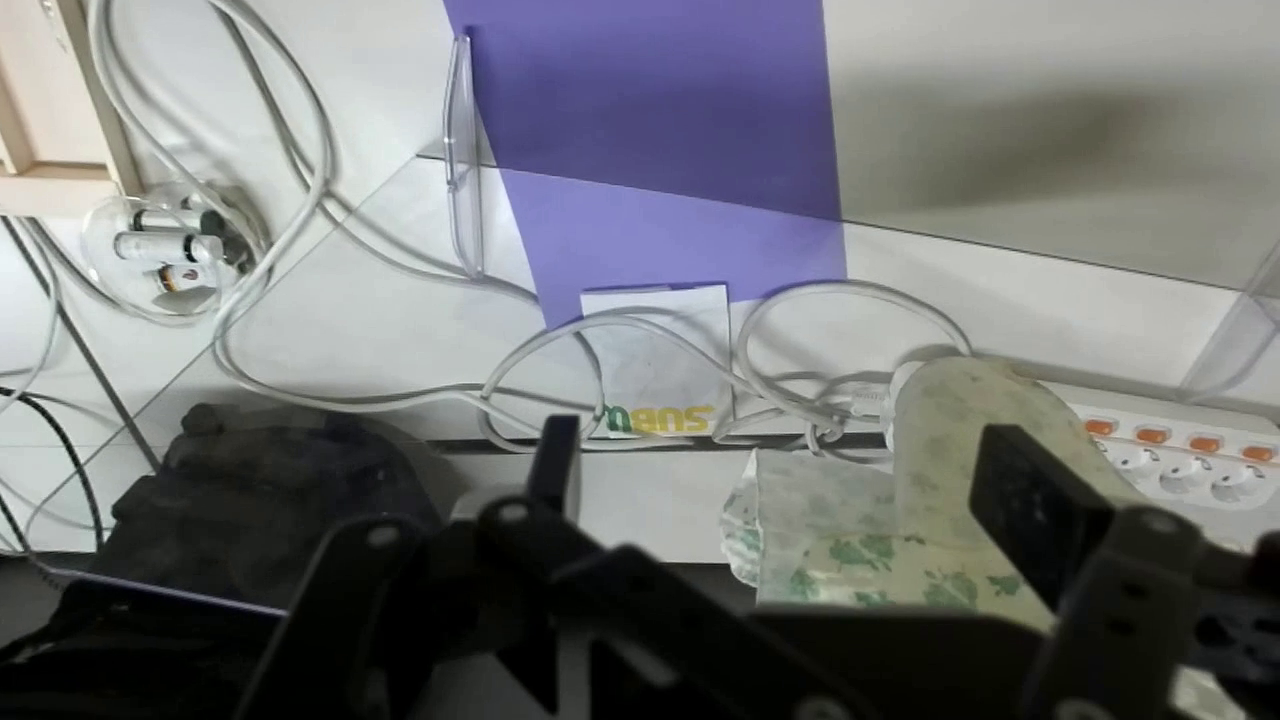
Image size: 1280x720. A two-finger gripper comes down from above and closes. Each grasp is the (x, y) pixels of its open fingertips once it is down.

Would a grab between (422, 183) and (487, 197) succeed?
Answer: No

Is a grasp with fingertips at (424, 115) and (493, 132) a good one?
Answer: Yes

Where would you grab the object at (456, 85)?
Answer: [[439, 125], [479, 132]]

